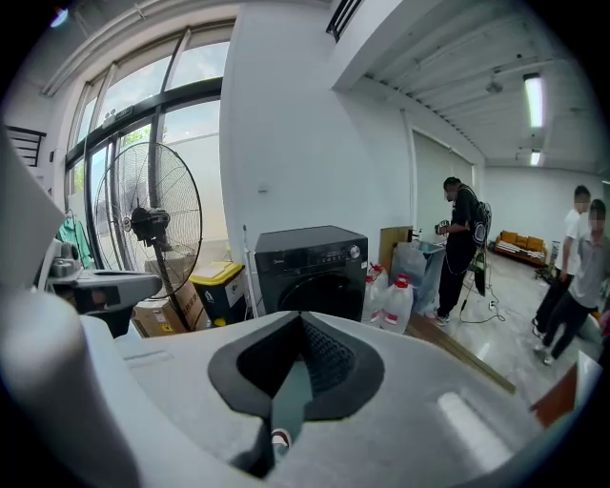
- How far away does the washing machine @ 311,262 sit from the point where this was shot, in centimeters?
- 66.4 centimeters
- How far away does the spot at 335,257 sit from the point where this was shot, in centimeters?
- 68.8 centimeters
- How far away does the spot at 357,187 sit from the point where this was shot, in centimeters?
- 144.2 centimeters
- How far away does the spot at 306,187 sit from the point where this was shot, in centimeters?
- 131.2 centimeters
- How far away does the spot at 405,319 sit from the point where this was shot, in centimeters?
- 94.5 centimeters
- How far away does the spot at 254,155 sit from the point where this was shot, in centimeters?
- 113.3 centimeters
